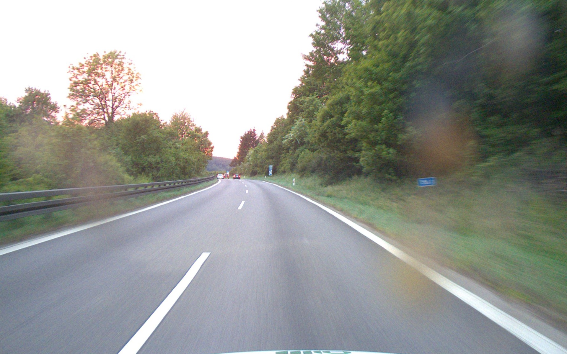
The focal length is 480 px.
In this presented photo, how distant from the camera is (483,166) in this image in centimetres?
1770

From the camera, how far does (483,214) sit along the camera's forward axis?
12592mm

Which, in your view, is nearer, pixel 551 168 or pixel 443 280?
pixel 443 280

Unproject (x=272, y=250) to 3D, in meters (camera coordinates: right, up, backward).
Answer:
(-0.31, -1.46, -9.55)

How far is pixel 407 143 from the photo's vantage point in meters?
24.7

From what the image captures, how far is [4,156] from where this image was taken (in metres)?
17.7

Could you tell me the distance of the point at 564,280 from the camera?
19.4 ft

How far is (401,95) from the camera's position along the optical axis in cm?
2657

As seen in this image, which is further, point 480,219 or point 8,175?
point 8,175

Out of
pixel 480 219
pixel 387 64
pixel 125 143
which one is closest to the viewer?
pixel 480 219

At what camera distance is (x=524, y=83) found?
53.9ft

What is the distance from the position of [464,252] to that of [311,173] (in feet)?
169

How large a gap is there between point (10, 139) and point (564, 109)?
2213 cm

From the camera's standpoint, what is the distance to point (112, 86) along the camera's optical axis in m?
63.9

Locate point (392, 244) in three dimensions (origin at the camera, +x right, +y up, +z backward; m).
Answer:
(2.26, -1.47, -10.41)

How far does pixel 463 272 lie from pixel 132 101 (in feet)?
222

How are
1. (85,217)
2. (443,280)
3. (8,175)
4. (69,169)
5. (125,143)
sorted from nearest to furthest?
(443,280), (85,217), (8,175), (69,169), (125,143)

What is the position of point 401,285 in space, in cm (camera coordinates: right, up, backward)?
(156, -146, -658)

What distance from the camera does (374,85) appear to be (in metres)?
24.2

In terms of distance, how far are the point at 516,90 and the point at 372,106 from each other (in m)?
7.11

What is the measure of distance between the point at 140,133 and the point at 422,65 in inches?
1627

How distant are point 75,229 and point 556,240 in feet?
36.7

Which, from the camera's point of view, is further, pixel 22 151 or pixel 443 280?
pixel 22 151
